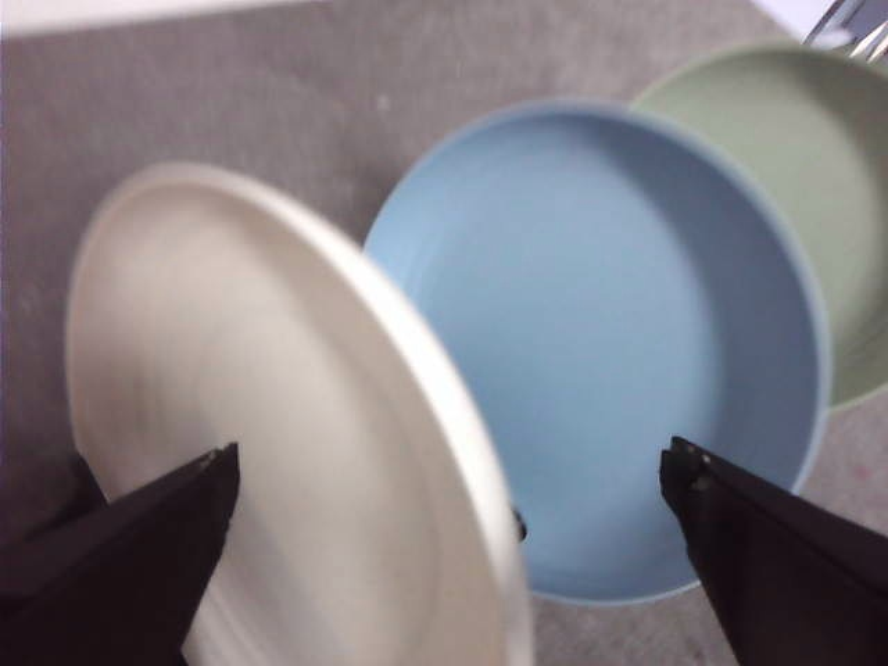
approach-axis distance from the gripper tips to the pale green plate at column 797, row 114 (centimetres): 23
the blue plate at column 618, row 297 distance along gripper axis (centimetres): 13
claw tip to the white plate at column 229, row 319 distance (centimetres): 10
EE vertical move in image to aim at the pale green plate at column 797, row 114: up
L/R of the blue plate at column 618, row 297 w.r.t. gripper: right
